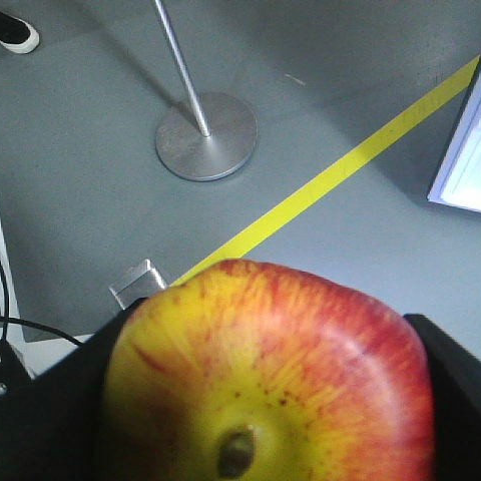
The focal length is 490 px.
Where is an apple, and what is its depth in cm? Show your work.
Location: (259, 371)
Edges: (107, 370), (427, 370)
Apparent size = 427 - 107 = 320 px
True size ≈ 6.0 cm
Depth = focal length · true size / apparent size = 490 · 6.0 / 320 = 9.2 cm
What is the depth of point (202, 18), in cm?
158.1
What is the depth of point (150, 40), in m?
1.559
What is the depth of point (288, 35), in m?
1.518
